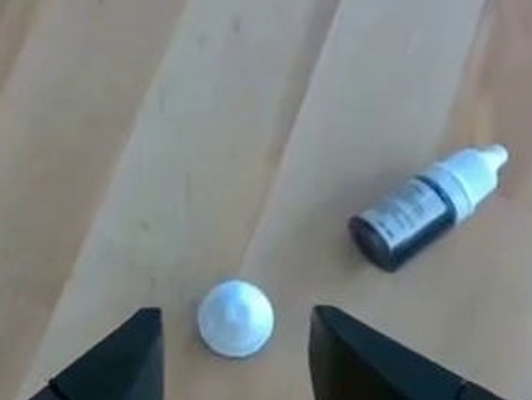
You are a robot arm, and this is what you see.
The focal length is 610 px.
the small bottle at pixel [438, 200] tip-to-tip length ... 50 mm
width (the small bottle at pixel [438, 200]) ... 17 mm
